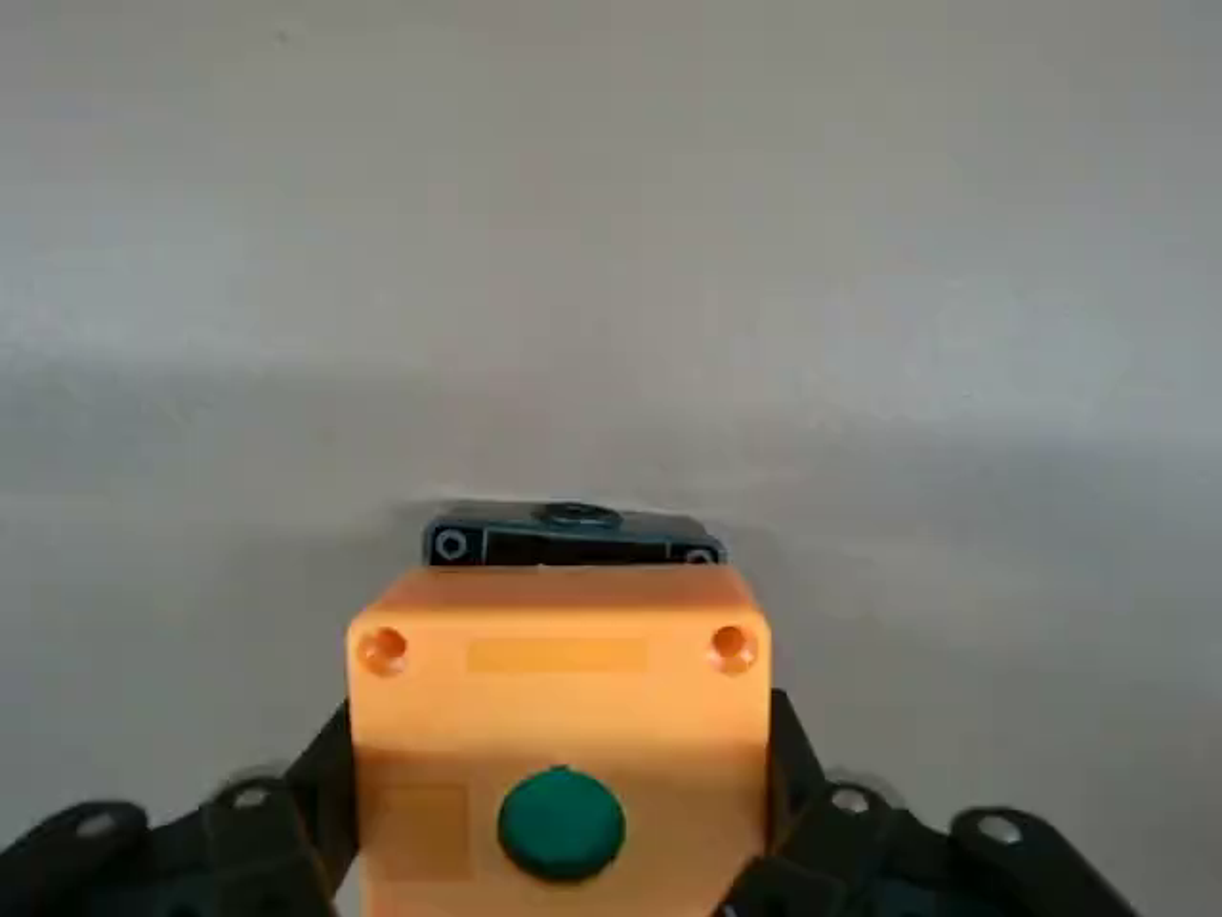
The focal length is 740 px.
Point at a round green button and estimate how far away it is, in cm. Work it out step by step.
Pixel: (562, 820)
Opposite edges: (518, 783), (602, 867)
Span in the image = sqrt((602 - 518)**2 + (867 - 783)**2) = 119 px
True span ~ 2.0 cm
Distance from the camera = focal length * true span / span in the image = 740 * 2.0 / 119 = 12.4 cm
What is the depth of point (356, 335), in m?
0.19
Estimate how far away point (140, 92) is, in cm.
18.2
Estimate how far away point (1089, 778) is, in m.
0.21
